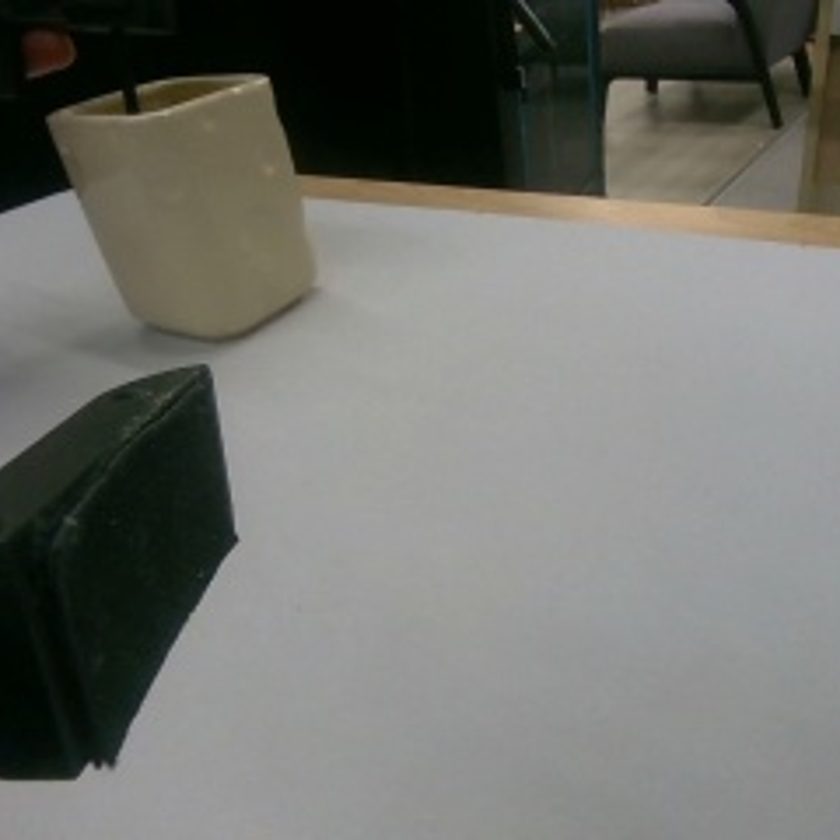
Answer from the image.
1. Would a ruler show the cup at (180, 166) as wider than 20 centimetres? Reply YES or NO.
NO
